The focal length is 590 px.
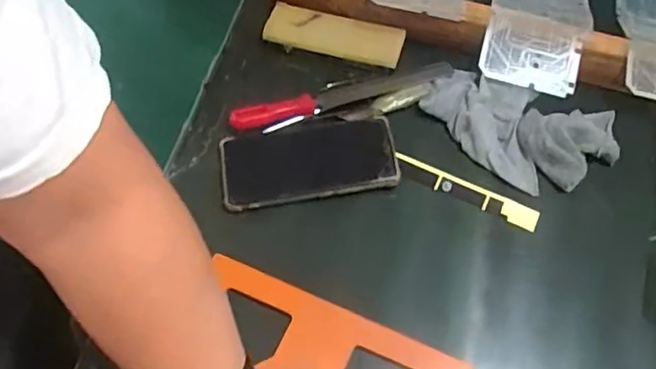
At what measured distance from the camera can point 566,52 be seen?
0.59 metres

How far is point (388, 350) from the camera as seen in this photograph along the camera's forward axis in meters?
0.48

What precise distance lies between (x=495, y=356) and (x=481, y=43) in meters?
0.32

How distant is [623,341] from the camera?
1.598ft

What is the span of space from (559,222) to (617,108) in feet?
0.47

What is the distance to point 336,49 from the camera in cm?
62.6

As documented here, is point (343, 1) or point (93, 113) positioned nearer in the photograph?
point (93, 113)

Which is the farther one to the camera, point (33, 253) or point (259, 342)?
point (259, 342)

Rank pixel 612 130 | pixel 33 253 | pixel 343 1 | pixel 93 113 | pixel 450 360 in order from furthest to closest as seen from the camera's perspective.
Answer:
pixel 343 1 > pixel 612 130 > pixel 450 360 > pixel 33 253 > pixel 93 113

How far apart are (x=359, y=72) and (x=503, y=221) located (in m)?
0.22

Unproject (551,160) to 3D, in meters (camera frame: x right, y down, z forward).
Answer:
(0.216, -0.023, 0.550)

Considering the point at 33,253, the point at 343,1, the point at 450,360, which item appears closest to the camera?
the point at 33,253

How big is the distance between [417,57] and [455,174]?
144 mm

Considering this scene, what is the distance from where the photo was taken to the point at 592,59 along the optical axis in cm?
59.0

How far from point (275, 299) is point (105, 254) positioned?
0.21 m

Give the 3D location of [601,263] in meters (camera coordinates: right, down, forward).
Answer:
(0.250, 0.072, 0.514)

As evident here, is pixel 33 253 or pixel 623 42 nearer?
pixel 33 253

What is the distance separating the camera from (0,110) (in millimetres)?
243

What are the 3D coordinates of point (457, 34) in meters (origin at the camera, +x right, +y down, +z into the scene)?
(0.137, -0.156, 0.605)

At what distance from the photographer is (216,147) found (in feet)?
1.90

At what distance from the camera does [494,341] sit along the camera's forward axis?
0.49 m

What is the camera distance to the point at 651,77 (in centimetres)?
56.4

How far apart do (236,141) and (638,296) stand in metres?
0.40
